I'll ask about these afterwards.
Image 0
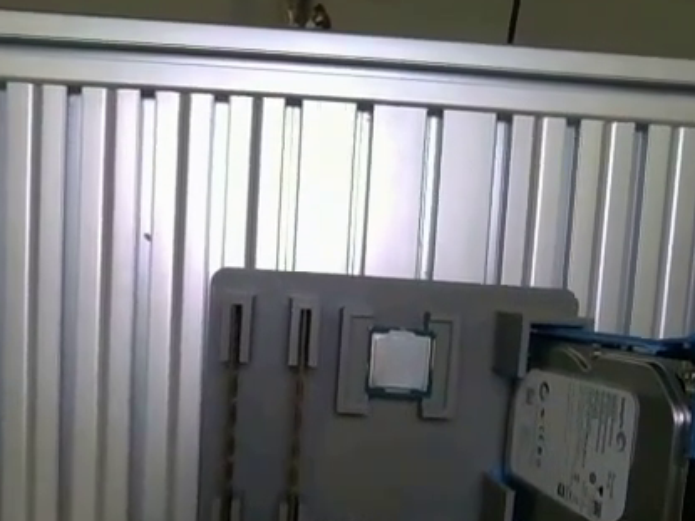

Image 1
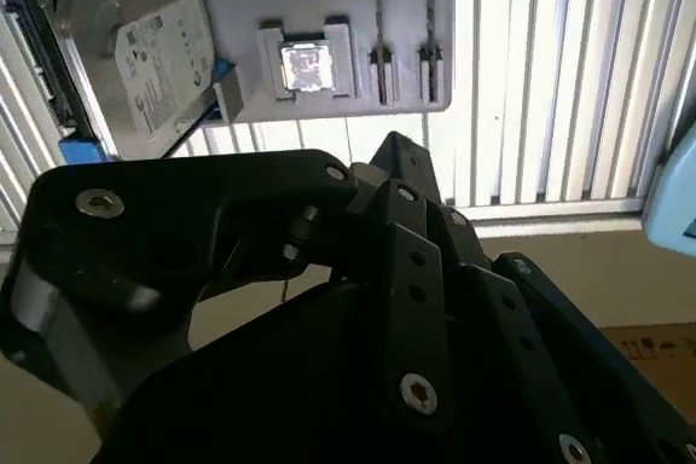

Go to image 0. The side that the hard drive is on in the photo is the right.
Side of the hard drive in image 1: left.
